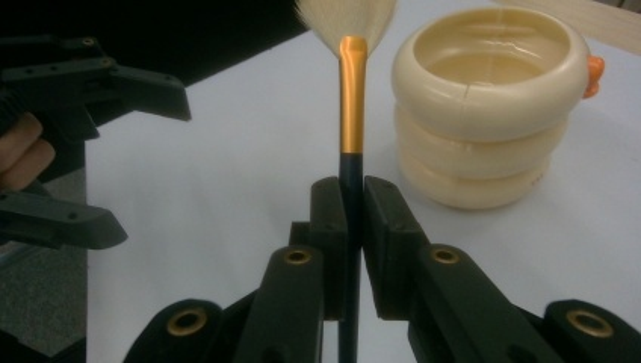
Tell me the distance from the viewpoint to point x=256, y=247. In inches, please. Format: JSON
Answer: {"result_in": 10}
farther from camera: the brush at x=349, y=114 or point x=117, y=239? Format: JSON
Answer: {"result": "point x=117, y=239"}
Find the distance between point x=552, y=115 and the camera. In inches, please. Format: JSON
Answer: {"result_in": 6}
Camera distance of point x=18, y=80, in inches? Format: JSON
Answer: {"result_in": 6}
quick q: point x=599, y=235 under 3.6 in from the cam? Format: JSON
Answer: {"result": false}
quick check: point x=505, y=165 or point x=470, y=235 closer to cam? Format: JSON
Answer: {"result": "point x=505, y=165"}
